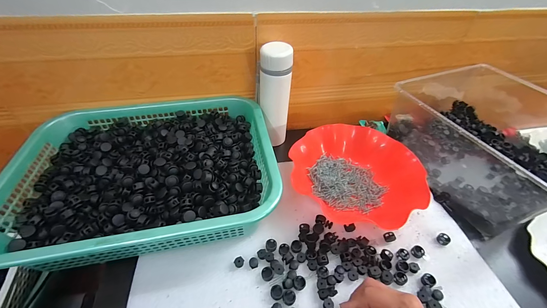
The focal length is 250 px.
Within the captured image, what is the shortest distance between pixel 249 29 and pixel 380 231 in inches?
15.95

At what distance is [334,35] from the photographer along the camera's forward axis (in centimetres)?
46.8

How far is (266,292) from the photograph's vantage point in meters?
0.34

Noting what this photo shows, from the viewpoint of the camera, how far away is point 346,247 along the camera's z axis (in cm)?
37.4

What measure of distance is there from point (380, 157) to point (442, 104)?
1.090 ft

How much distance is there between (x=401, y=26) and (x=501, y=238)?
42.1 centimetres

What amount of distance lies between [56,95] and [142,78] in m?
0.15

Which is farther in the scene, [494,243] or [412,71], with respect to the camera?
[412,71]

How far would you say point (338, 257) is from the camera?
14.62 inches

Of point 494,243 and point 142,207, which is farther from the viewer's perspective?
point 494,243

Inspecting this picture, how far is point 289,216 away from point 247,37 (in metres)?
0.32

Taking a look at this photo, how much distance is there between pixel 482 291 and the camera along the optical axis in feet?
1.13

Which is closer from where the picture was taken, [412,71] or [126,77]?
[126,77]

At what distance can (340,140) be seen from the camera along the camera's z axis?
0.50 metres

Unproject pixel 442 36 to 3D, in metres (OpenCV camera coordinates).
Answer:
(0.361, -0.249, 0.525)

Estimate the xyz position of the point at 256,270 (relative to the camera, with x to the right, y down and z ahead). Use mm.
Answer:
(-25, 168, 355)

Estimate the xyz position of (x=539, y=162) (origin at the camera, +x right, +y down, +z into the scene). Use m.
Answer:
(0.543, 0.017, 0.503)

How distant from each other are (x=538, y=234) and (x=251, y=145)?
49.7 cm

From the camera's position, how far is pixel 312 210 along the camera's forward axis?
1.392 ft

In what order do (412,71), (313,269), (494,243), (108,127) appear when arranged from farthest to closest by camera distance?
(412,71) > (108,127) > (494,243) > (313,269)

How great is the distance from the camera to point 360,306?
11.27 inches

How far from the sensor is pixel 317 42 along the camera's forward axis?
467mm

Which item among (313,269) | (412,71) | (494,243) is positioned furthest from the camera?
(412,71)
